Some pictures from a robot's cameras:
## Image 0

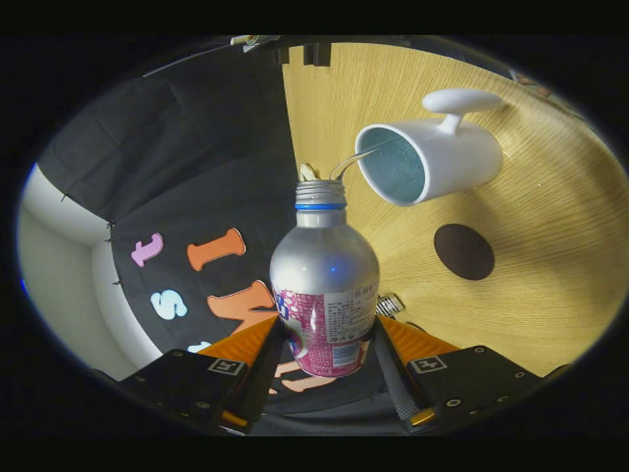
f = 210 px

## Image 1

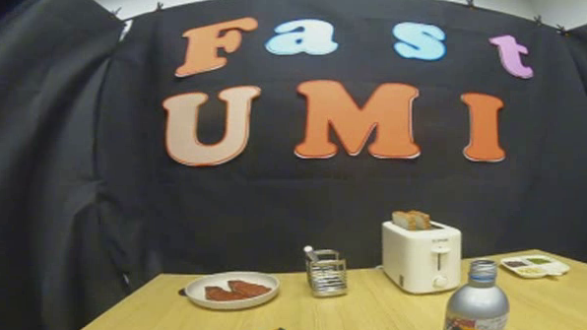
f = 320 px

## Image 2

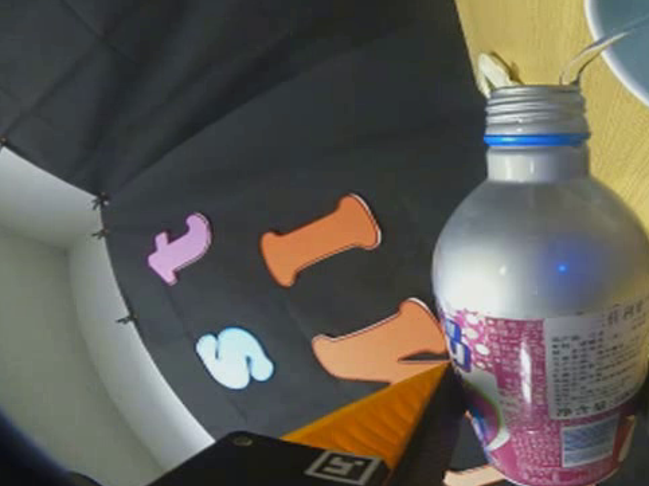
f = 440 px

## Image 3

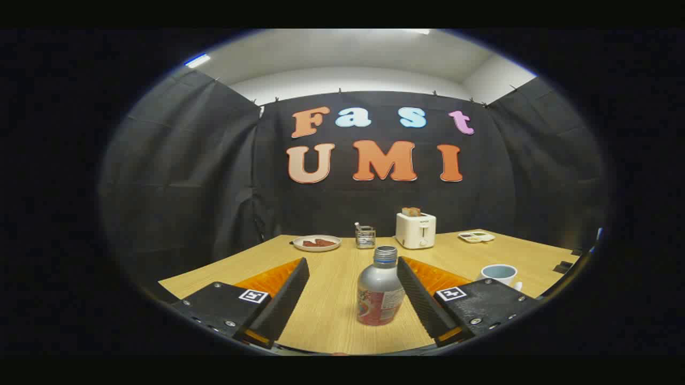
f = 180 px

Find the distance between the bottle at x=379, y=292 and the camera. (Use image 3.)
~0.182 meters
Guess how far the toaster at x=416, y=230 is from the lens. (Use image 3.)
~0.566 meters
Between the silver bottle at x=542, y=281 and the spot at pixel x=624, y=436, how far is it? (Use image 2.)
~0.078 meters
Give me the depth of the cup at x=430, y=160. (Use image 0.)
~0.078 meters
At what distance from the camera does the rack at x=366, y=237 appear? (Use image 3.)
~0.637 meters
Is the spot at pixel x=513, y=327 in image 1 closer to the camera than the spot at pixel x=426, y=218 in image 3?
yes
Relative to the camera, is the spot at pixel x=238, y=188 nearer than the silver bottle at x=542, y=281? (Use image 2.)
no
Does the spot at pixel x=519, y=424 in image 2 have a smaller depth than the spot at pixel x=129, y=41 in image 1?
yes
